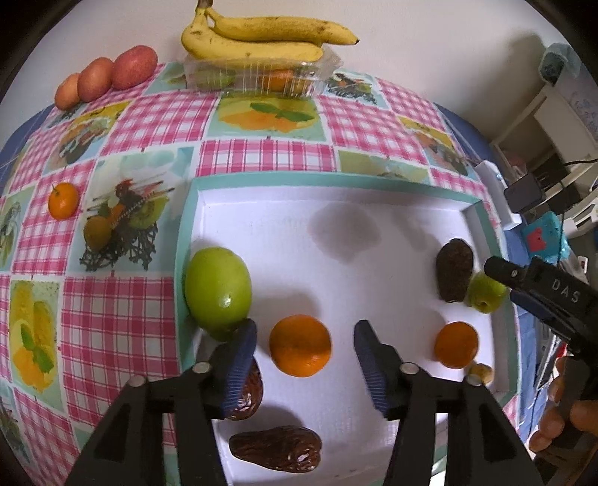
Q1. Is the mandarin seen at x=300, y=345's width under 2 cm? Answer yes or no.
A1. no

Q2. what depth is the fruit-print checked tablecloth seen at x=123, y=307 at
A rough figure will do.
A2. 12 cm

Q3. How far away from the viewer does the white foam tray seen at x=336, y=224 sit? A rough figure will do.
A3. 17 cm

